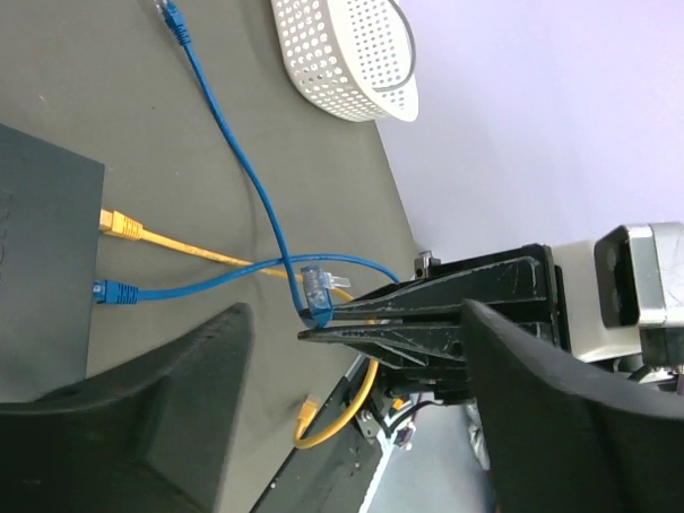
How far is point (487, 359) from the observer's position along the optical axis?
0.382 ft

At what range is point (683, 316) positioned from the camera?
16.5 cm

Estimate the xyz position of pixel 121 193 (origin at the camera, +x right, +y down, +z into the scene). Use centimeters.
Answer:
(-14.6, -4.2, 29.4)

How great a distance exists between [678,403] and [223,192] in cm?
35.7

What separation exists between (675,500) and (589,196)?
69.3 centimetres

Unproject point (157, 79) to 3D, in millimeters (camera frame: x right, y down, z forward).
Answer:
(-141, -136, 339)

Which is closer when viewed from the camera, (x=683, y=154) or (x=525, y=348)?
(x=525, y=348)

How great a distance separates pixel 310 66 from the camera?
0.477 meters

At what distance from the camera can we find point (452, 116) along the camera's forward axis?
693 millimetres

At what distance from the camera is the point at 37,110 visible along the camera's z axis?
25.7cm

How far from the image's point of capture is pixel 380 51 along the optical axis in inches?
25.55

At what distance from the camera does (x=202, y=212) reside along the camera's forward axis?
0.353 metres

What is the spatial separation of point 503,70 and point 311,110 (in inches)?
12.15

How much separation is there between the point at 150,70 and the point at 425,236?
0.551m

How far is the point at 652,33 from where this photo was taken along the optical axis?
0.547 metres

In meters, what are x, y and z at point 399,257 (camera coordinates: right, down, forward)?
(0.091, 0.001, 0.696)

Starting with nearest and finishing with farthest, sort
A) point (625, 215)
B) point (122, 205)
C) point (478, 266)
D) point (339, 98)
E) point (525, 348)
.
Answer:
1. point (525, 348)
2. point (478, 266)
3. point (122, 205)
4. point (339, 98)
5. point (625, 215)

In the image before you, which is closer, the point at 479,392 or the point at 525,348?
the point at 525,348

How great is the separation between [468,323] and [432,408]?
1.961 feet

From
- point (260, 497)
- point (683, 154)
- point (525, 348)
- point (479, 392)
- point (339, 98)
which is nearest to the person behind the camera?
point (525, 348)

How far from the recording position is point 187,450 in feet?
0.315

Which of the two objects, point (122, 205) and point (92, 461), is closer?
point (92, 461)

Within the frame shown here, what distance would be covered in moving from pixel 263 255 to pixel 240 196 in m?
0.058
